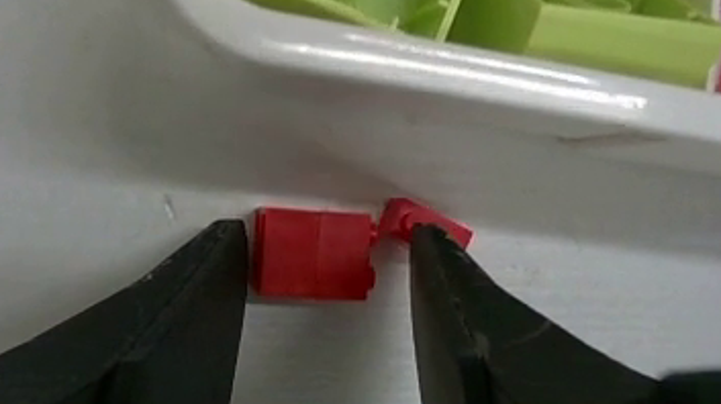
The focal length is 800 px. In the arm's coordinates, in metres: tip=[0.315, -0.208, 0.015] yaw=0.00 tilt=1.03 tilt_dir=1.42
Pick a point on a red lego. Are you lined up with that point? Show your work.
Red lego: pixel (311, 254)
Going straight down, the gripper lands at: (336, 238)
Error right in the picture ≈ -0.006 m
Error up in the picture ≈ -0.003 m
Picture right, in the arm's axes = (cos(yaw), sin(yaw)) = (cos(0.00), sin(0.00)) = (1.000, 0.000)
Picture up, in the arm's axes = (-sin(yaw), cos(yaw)) = (0.000, 1.000)
Move = error right * picture right + error up * picture up = -0.006 * (1.000, 0.000) + (-0.003) * (0.000, 1.000) = (-0.006, -0.003) m
Goal = tip + move = (0.315, -0.208) + (-0.006, -0.003) = (0.309, -0.211) m
Length of the move = sqrt((-0.006)^2 + (-0.003)^2) = 0.007 m
Lined up (within 0.02 m)? 0.007 < 0.02, so yes
